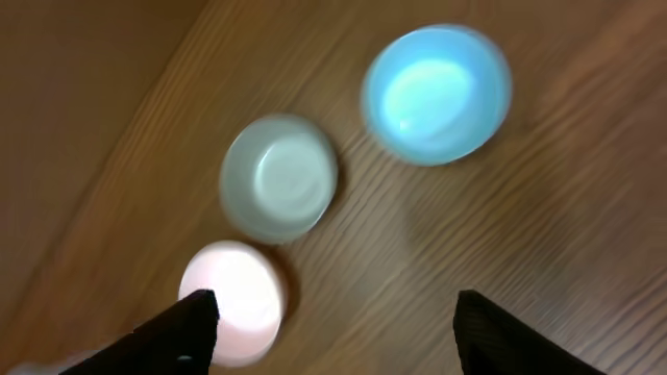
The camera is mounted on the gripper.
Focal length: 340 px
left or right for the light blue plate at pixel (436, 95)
right

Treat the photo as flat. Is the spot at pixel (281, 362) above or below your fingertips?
below

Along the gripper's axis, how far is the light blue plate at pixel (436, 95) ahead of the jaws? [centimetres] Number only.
26.8

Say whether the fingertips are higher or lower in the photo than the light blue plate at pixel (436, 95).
lower

